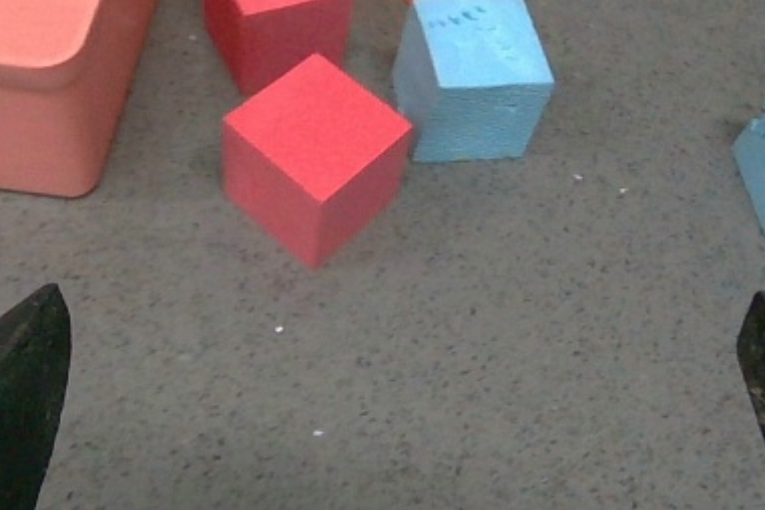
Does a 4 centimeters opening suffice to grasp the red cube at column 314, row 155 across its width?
Nope.

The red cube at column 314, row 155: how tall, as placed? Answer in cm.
About 5.7 centimeters.

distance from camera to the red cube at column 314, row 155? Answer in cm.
About 33.5 centimeters.

